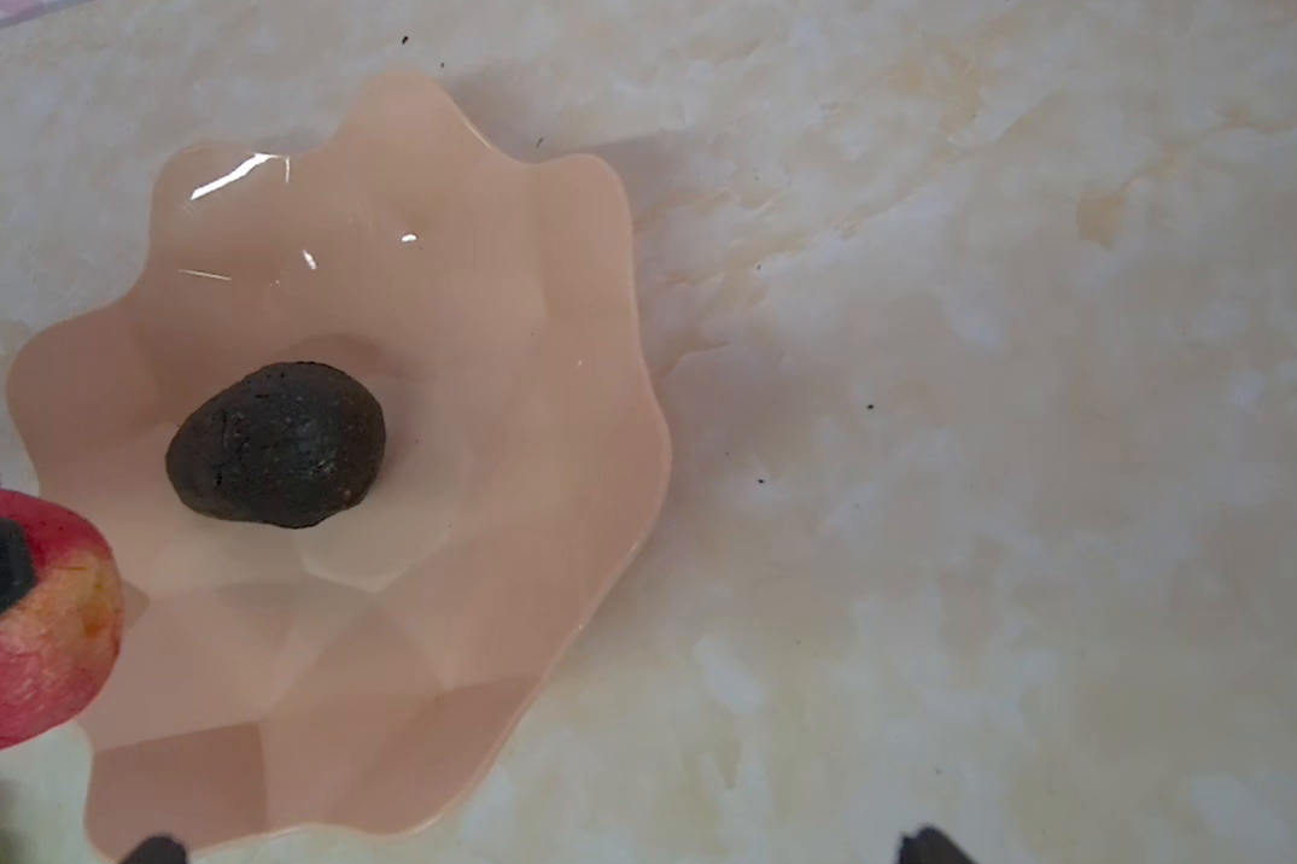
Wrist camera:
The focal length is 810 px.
After the dark bumpy avocado and the red fruit at (22,677) trade places, the red fruit at (22,677) ends up on which side of where it started in the image, left or right?
=> Right.
If the arm is centered on the red fruit at (22,677) and needs to be centered on the dark bumpy avocado, does it move right or left in the camera view?
=> Right.
With y measured upward from the image's bottom edge, which of the dark bumpy avocado or the red fruit at (22,677) comes first when sorting by y descending?
=> The dark bumpy avocado.
If you ran a tape measure from the lens to each object, which of the dark bumpy avocado or the red fruit at (22,677) would give the larger reading?
=> The dark bumpy avocado.
A person stands in front of the camera, facing it. Which of their hands, left or right, is nearer to the fruit bowl at (336,663)?
=> Right.
If an editor dragged the two together until they overlapped, respecting occlusion by depth, which of the dark bumpy avocado or the red fruit at (22,677) would get covered?
=> The dark bumpy avocado.
